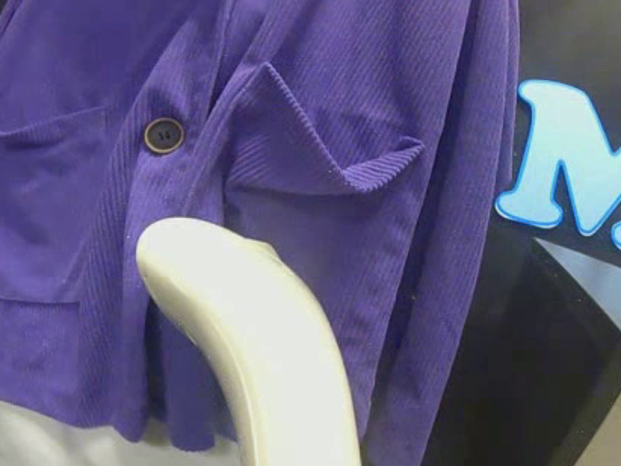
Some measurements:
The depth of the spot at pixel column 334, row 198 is 25.3 centimeters.
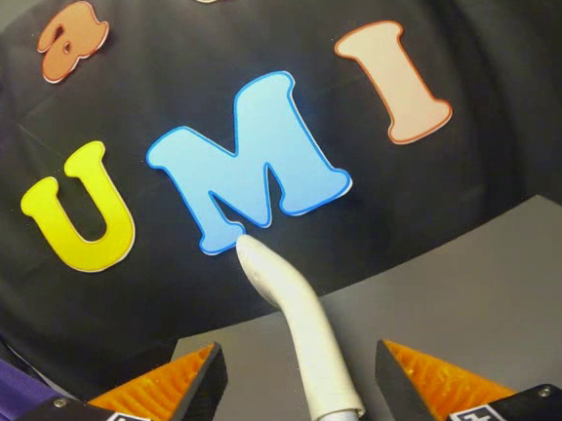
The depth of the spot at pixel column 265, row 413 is 22.0 centimeters.
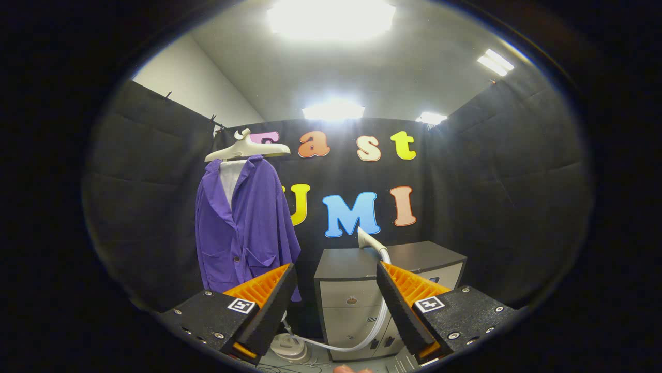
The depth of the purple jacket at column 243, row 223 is 47.6 centimeters.
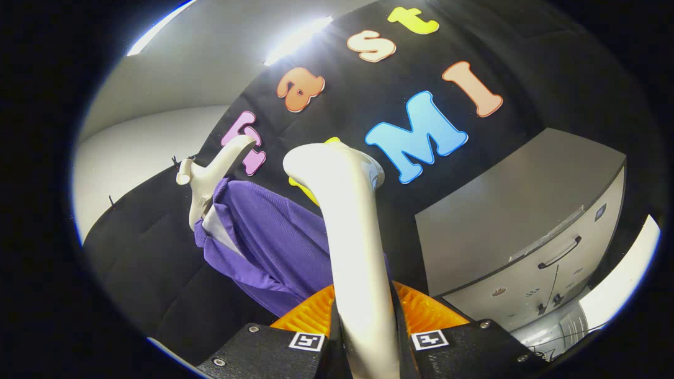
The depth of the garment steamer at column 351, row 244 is 11.5 centimeters.
